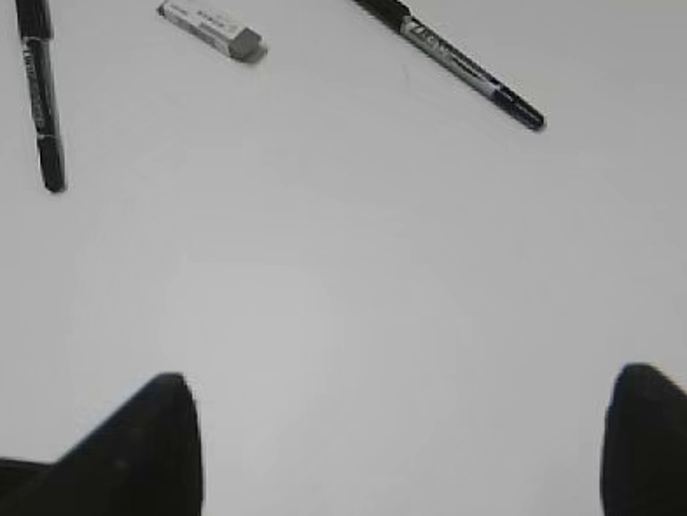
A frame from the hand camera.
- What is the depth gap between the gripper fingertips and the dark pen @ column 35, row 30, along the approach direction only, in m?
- 0.359 m.
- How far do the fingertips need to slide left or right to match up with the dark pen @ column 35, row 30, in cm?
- 18.4 cm to the left.
